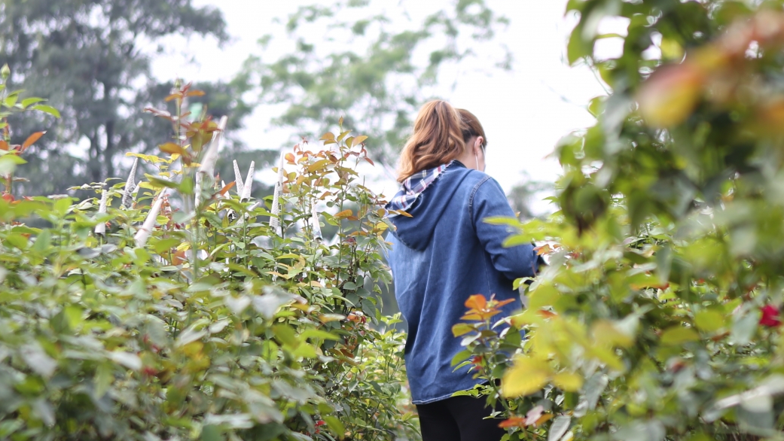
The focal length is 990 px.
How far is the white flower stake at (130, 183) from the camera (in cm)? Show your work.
Edge pixels: (140, 159), (122, 207)
True size: about 18.1 cm
Apparent size = sqrt((140 - 122)^2 + (207 - 159)^2) = 51 px
Distance = focal length * true size / apparent size = 990 * 18.1 / 51 = 351.4 cm
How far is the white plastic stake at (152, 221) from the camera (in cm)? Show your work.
Edge pixels: (168, 188), (136, 246)
True size: about 18.6 cm
Apparent size = sqrt((168 - 136)^2 + (246 - 188)^2) = 66 px
Distance = focal length * true size / apparent size = 990 * 18.6 / 66 = 279.0 cm
